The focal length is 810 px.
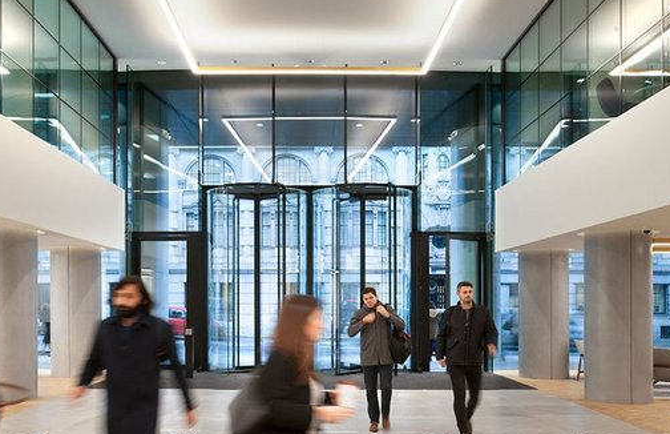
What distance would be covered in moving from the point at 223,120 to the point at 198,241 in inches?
109

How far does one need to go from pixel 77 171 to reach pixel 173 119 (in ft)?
15.9

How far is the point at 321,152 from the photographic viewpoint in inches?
703

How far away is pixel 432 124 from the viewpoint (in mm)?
18251

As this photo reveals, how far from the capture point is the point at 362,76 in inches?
711

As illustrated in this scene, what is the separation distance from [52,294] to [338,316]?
594 cm

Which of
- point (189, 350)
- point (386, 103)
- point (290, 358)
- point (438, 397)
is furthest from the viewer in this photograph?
point (386, 103)

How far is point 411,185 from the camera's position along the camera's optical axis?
58.2 feet

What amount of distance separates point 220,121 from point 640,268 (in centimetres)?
936

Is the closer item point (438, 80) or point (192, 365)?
point (192, 365)

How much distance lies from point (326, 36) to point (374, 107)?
3.36 metres

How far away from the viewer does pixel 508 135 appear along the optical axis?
17.5m

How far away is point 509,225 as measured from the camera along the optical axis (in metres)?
15.9

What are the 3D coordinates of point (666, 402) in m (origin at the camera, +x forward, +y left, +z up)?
(13.11, -5.28, -2.96)

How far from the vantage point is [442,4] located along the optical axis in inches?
526

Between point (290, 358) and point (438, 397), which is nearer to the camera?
point (290, 358)

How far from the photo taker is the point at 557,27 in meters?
13.9

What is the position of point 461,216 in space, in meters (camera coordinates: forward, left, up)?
(18.28, -2.85, 0.02)

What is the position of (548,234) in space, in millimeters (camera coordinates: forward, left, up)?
(13289, -3470, -291)

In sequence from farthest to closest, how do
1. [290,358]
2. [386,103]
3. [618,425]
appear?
1. [386,103]
2. [618,425]
3. [290,358]

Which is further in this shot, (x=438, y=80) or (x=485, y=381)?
(x=438, y=80)

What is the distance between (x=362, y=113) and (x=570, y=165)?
22.0ft

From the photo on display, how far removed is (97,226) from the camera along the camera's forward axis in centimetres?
1472
